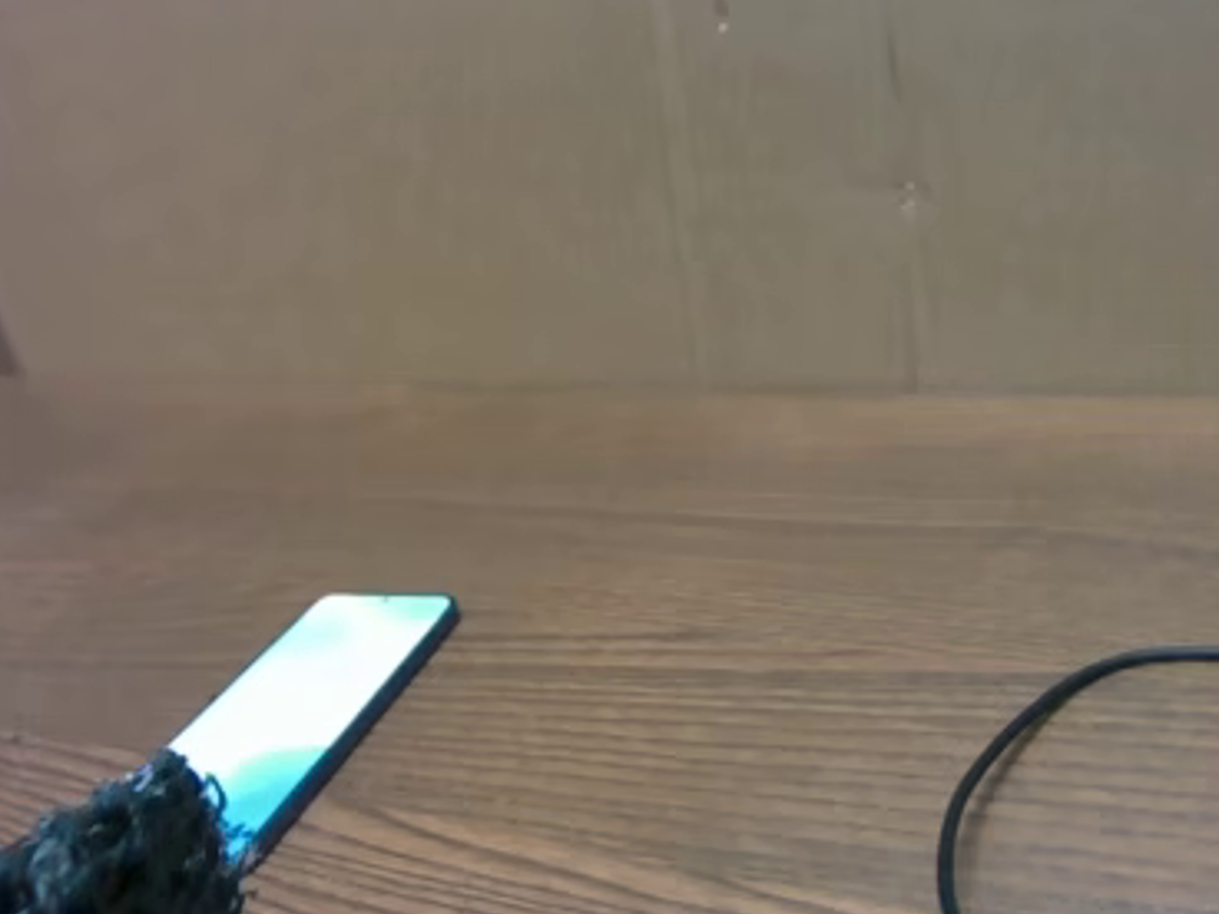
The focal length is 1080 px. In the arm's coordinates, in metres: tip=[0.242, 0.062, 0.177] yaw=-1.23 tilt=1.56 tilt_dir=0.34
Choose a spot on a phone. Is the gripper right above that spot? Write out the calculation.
Phone: pixel (269, 743)
Spot straight below the gripper: below the picture
Offset right in the picture ≈ -0.219 m
Offset up in the picture ≈ 0.248 m
Picture right, in the arm's axes = (cos(yaw), sin(yaw)) = (cos(-1.23), sin(-1.23)) = (0.334, -0.942)
Picture up, in the arm's axes = (-sin(yaw), cos(yaw)) = (0.942, 0.334)
Move = offset right × picture right + offset up × picture up = -0.219 × (0.334, -0.942) + 0.248 × (0.942, 0.334) = (0.160, 0.289) m
Goal = tip + move = (0.242, 0.062) + (0.160, 0.289) = (0.402, 0.351) m
Length of the move = √(0.160² + 0.289²) = 0.330 m
Lined up (within 0.02 m)? 0.330 ≥ 0.02, so no
